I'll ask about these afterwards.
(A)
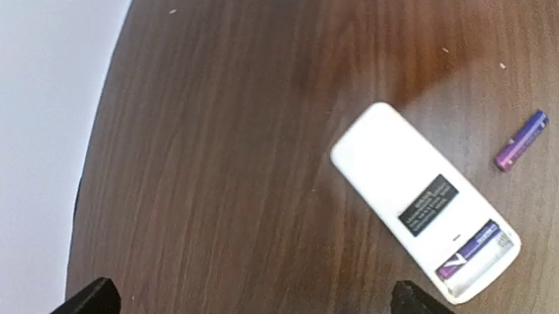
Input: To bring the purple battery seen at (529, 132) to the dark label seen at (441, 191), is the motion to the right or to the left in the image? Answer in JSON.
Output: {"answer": "left"}
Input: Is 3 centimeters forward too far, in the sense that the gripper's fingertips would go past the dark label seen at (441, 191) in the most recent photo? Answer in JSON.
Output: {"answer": false}
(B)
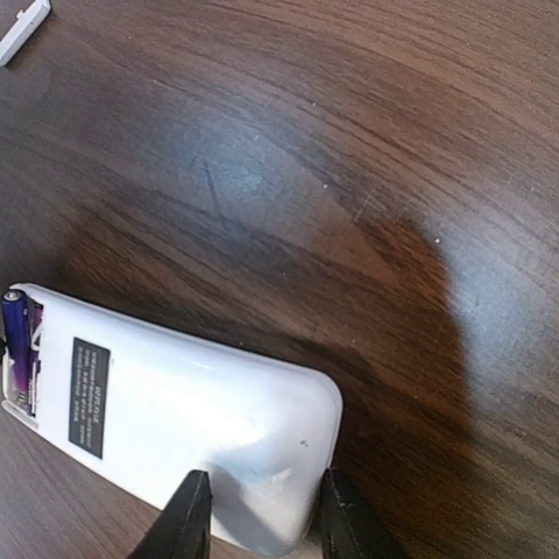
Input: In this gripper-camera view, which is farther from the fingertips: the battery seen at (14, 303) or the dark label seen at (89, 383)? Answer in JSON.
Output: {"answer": "battery"}
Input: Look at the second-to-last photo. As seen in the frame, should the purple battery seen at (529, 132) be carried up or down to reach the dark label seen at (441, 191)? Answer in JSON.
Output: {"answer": "down"}
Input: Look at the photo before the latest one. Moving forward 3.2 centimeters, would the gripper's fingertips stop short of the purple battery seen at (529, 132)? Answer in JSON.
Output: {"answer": true}
